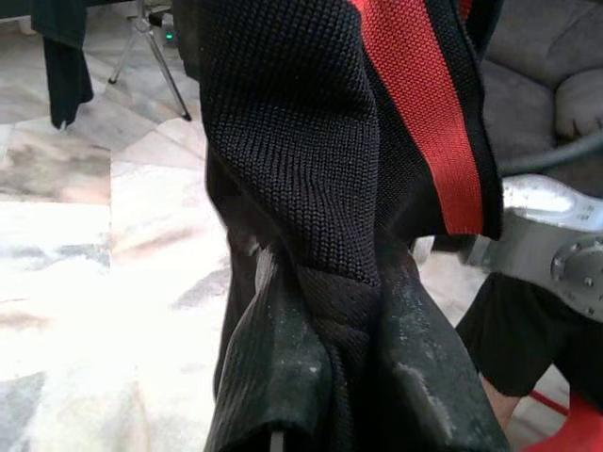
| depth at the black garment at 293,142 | 2.6 inches |
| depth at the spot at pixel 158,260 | 41.1 inches |
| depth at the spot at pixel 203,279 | 40.9 inches |
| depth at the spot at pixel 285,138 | 2.6 inches |
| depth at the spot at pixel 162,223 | 44.7 inches |
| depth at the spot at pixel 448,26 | 2.9 inches |
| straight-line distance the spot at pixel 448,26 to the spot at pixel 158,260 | 42.1 inches |
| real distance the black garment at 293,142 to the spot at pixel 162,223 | 45.2 inches |
